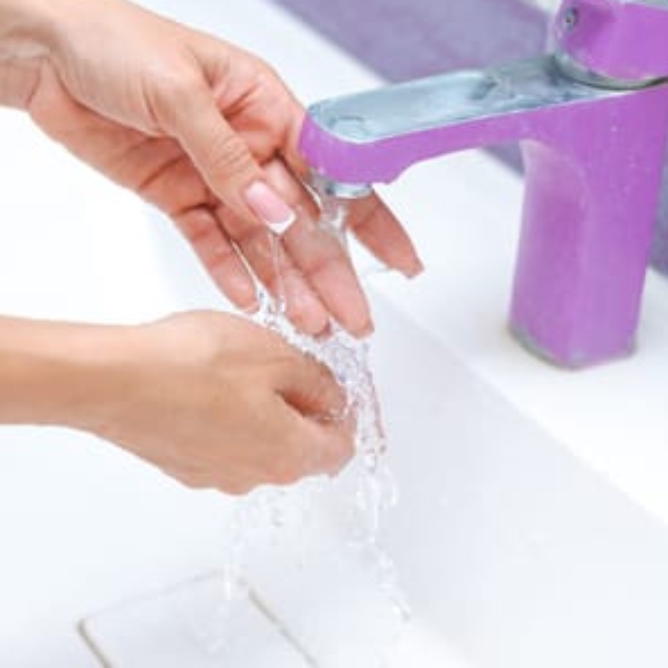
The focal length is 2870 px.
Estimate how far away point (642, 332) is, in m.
1.083
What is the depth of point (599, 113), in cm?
99.8
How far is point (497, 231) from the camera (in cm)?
114.9
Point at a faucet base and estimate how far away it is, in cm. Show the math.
Position in the image: (590, 226)
Endpoints: (558, 364), (619, 93)
Size in pixels = sqrt((619 - 558)**2 + (364 - 93)**2) = 278 px
Actual size ~ 10.0 cm
Distance from the camera = focal length * actual size / size in pixels = 2870 * 10.0 / 278 = 103.2 cm
